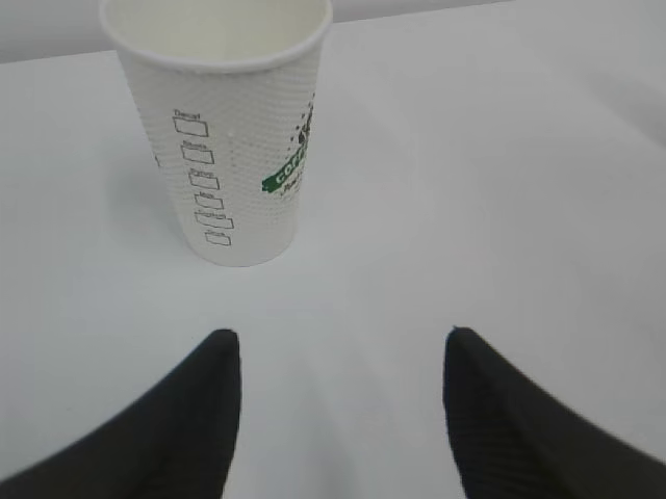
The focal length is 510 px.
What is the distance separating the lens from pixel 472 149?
0.319 meters

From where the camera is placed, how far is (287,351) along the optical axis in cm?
21.4

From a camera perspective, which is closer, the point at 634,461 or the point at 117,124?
the point at 634,461

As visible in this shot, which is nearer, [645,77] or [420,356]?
[420,356]

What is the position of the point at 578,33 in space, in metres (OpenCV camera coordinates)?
(0.207, -0.169, 0.438)

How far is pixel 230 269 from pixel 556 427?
0.186 m

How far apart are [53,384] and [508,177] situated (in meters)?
0.251

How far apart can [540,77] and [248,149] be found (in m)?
0.285

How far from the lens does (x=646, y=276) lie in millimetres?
255

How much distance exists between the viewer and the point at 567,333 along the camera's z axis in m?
0.229

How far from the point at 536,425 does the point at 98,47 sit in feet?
1.367

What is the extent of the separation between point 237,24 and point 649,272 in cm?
23.0

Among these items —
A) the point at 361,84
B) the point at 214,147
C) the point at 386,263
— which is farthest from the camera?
the point at 361,84

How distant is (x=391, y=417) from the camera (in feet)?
0.648

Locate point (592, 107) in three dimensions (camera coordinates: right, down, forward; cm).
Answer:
(18.0, -8.7, 35.9)

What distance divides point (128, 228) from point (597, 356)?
0.739 ft

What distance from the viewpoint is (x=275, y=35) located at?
221 mm

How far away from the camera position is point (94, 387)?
19.9 centimetres

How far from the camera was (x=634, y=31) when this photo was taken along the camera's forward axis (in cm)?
44.7

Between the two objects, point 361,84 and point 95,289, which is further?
point 361,84

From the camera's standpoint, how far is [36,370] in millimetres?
202

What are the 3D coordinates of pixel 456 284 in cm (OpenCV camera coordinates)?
(5.9, 2.5, 24.4)

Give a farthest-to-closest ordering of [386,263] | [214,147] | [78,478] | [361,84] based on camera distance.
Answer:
[361,84] > [386,263] > [214,147] > [78,478]
